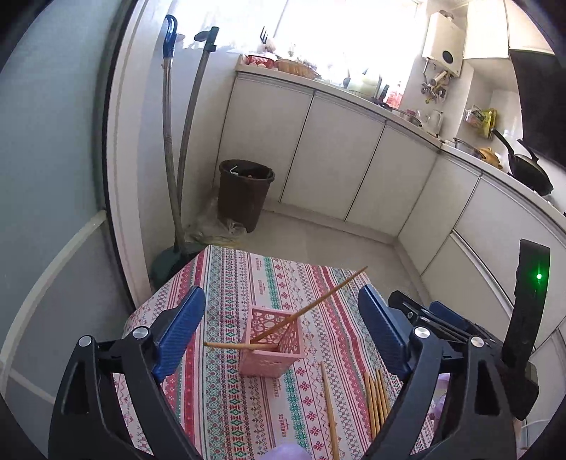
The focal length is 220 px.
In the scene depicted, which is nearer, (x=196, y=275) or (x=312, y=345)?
(x=312, y=345)

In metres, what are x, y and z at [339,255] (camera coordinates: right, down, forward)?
(0.305, 0.130, 1.143)

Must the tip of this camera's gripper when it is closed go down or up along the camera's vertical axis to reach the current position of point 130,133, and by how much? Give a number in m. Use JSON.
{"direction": "up", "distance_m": 0.173}

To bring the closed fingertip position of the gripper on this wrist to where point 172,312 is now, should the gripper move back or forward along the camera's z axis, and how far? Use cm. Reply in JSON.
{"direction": "back", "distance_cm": 4.2}

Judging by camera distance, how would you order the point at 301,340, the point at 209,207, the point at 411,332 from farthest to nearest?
the point at 209,207
the point at 301,340
the point at 411,332

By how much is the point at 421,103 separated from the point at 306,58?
0.979 meters

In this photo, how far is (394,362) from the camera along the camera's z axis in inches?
2.70

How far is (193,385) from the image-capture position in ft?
0.819

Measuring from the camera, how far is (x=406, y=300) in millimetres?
160

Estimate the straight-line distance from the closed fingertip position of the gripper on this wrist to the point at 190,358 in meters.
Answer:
0.274

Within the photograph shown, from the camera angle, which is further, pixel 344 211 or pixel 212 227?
pixel 344 211

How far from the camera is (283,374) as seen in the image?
30.9cm

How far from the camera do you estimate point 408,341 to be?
7.0 cm

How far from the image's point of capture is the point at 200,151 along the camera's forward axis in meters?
0.847

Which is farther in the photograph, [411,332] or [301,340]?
[301,340]

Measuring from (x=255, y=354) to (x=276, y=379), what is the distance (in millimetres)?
108

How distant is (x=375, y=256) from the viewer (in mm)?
1237

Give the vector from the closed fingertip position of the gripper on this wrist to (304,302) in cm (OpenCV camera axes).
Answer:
(4.5, 11.9, 32.2)

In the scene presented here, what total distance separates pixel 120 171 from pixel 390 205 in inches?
51.90

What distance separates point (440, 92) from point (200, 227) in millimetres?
2046

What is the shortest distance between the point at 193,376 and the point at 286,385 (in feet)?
0.491

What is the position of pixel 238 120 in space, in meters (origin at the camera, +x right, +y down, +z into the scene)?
(-0.228, -0.566, 1.004)

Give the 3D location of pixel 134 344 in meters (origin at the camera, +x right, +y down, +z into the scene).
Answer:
(-0.059, 0.045, 0.063)

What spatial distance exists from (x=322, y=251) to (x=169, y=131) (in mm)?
922

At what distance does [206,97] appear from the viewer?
2.263ft

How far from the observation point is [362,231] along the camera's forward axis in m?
1.328

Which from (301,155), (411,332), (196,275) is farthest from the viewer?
(301,155)
